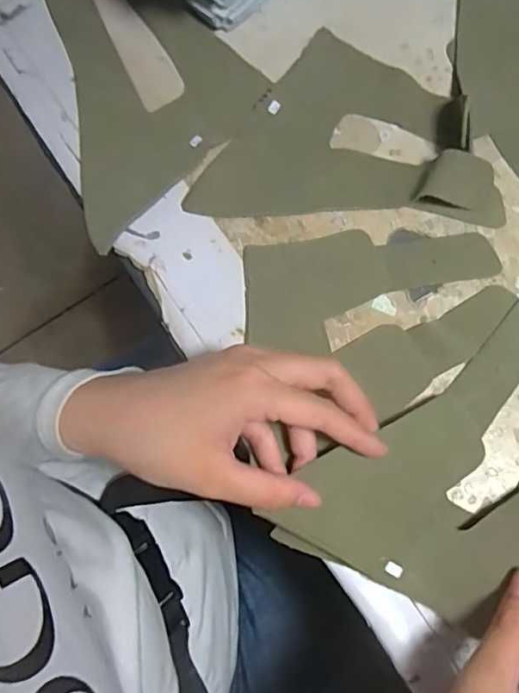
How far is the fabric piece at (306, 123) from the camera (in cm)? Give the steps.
Edge pixels: (183, 201), (504, 211)
Physical span ≈ 19.7 cm
Apparent span = sqrt((504 - 183)^2 + (211 - 201)^2) = 321 px
Focal length ≈ 560 px
Depth = focal length * physical span / apparent span = 560 * 19.7 / 321 = 34.4 cm
